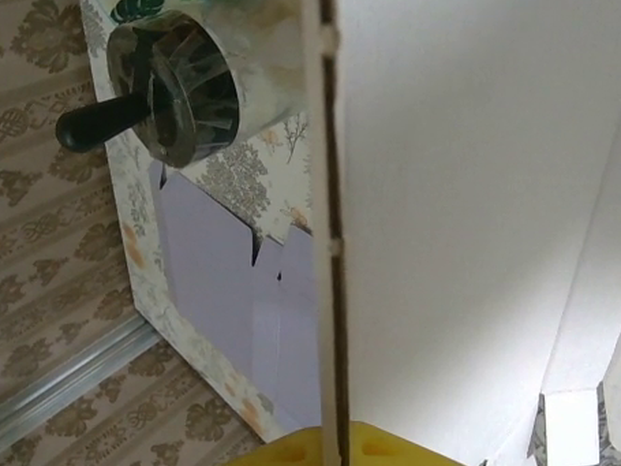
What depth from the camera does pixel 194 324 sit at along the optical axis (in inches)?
24.94

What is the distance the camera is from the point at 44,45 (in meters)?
0.480

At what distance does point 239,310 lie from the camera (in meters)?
0.527

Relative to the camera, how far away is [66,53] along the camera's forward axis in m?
0.500

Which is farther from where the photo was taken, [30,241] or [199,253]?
[30,241]

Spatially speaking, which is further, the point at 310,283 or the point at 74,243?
the point at 74,243

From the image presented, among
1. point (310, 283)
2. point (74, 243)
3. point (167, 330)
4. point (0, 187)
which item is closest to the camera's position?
point (310, 283)

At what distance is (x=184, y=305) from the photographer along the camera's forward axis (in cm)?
62.7

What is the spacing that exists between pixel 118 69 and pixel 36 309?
544 millimetres

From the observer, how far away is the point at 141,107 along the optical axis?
22.4cm

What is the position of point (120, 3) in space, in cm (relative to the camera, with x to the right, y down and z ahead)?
(-11.4, -13.8, 32.6)

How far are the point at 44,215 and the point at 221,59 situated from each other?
0.462 metres

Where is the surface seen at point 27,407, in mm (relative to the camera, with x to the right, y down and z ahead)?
(-397, 245, 745)

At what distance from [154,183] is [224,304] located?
13.8 centimetres

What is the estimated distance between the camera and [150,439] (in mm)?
762

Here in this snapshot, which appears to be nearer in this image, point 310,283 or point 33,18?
point 310,283

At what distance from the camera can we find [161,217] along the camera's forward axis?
562mm

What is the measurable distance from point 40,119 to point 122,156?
0.267 feet

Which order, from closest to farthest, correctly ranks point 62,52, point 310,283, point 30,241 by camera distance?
point 310,283, point 62,52, point 30,241

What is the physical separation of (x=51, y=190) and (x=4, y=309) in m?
0.168

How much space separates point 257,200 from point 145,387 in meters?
0.516

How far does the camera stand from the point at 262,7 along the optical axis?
0.237 meters

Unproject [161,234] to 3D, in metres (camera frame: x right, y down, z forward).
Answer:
(-0.161, 0.002, 0.583)
